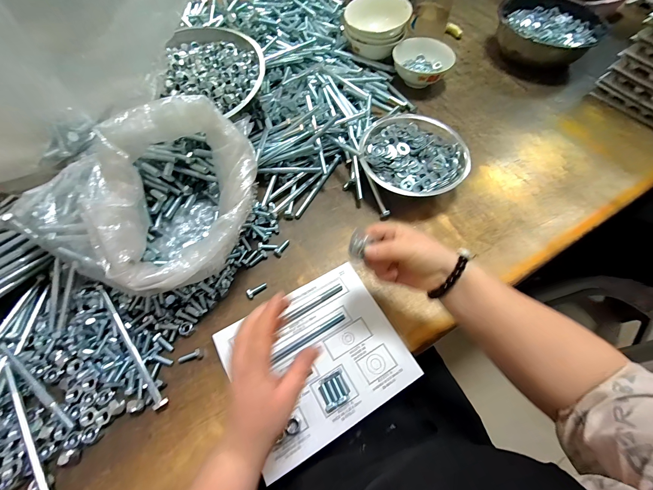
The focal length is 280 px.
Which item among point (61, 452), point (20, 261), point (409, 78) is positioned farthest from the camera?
point (409, 78)

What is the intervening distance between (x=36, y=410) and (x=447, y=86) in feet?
2.984

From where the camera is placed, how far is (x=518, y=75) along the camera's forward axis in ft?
2.257

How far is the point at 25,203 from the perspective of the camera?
342mm

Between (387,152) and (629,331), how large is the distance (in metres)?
1.371

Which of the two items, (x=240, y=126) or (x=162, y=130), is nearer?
(x=162, y=130)

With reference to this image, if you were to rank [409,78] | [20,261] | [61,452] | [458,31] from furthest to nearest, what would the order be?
[458,31], [409,78], [20,261], [61,452]

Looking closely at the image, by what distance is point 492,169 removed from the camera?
1.769 ft

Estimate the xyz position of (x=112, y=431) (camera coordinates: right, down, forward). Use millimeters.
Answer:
(-259, 226, 339)

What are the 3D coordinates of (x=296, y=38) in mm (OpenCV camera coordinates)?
(-70, -486, 660)

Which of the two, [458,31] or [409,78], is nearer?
[409,78]

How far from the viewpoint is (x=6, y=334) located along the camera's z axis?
36.9 centimetres

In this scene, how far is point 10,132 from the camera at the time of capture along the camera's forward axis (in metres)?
0.365

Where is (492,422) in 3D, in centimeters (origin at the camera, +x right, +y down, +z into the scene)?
(34.1, 36.5, 57.8)

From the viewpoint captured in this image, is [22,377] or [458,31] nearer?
[22,377]

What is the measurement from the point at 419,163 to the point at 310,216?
0.218 metres

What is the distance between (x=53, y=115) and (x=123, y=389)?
0.380m

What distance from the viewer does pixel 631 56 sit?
1.864 ft

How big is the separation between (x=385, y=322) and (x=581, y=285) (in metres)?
0.777

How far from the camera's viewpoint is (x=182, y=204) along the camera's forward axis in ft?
1.362

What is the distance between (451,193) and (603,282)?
2.032ft

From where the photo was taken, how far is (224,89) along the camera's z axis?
0.507 metres

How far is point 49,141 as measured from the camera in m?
0.394
